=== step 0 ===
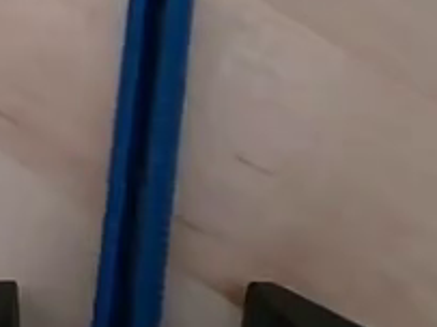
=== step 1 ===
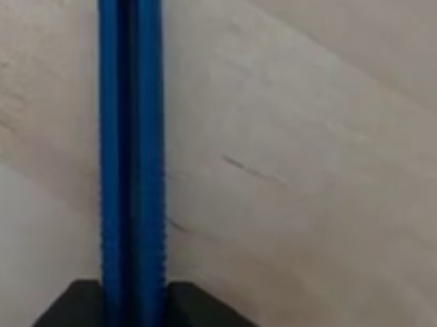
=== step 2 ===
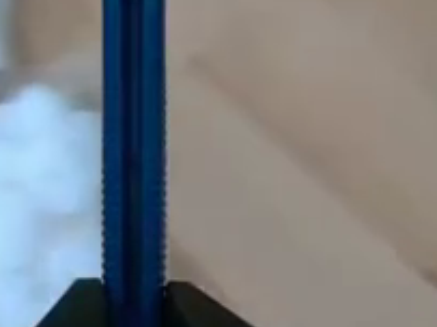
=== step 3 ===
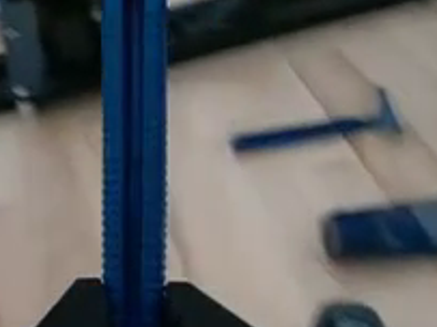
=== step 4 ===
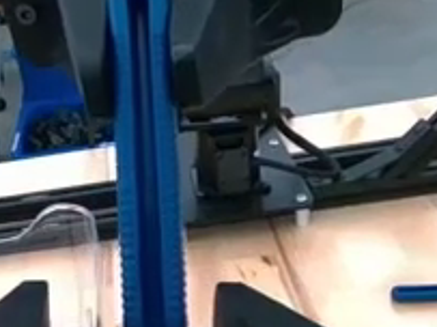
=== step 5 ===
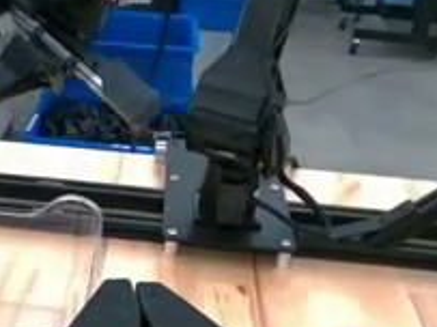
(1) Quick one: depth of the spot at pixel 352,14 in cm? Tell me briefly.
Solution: About 435.0 cm from the camera.
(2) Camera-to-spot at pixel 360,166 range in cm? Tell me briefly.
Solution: Roughly 282.2 cm.
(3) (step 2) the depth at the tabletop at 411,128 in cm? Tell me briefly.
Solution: Roughly 23.4 cm from the viewpoint.
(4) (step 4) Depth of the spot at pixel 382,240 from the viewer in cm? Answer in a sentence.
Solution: That's 60.0 cm.
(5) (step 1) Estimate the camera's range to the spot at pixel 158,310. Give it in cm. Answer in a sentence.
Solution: That's 10.7 cm.
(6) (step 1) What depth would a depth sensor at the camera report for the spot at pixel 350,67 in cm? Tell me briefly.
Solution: Estimated at 12.5 cm.
